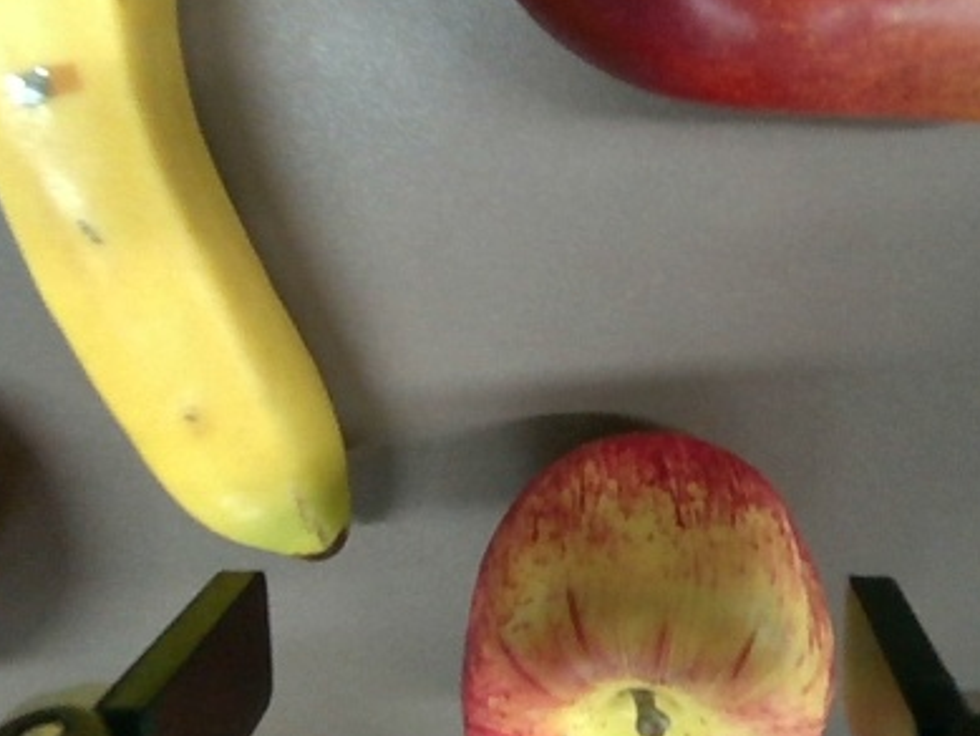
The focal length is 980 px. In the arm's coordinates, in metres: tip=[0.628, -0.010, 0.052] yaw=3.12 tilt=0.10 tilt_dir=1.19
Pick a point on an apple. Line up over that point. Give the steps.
Apple: at (648, 641)
Where the gripper would land: (556, 629)
Offset right in the image ≈ 0.015 m
Offset up in the image ≈ 0.001 m
Image right, in the arm's axes = (cos(yaw), sin(yaw)) = (cos(3.12), sin(3.12)) = (-1.000, 0.022)
Image up, in the arm's axes = (-sin(yaw), cos(yaw)) = (-0.022, -1.000)
Move = offset right · image right + offset up · image up = 0.015 · (-1.000, 0.022) + 0.001 · (-0.022, -1.000) = (-0.015, -0.001) m
Goal = tip + move = (0.628, -0.010) + (-0.015, -0.001) = (0.613, -0.011) m
Length of the move = √((-0.015)² + (-0.001)²) = 0.015 m
Lined up already (within 0.02 m)? 0.015 < 0.02, so yes
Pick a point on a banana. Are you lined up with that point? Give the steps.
Banana: at (119, 99)
Where the gripper would land: (556, 629)
Offset right in the image ≈ -0.077 m
Offset up in the image ≈ 0.089 m
Image right, in the arm's axes = (cos(yaw), sin(yaw)) = (cos(3.12), sin(3.12)) = (-1.000, 0.022)
Image up, in the arm's axes = (-sin(yaw), cos(yaw)) = (-0.022, -1.000)
Move = offset right · image right + offset up · image up = -0.077 · (-1.000, 0.022) + 0.089 · (-0.022, -1.000) = (0.075, -0.091) m
Goal = tip + move = (0.628, -0.010) + (0.075, -0.091) = (0.703, -0.101) m
Length of the move = √(0.075² + (-0.091)²) = 0.118 m
Lined up (within 0.02 m)? 0.118 ≥ 0.02, so no
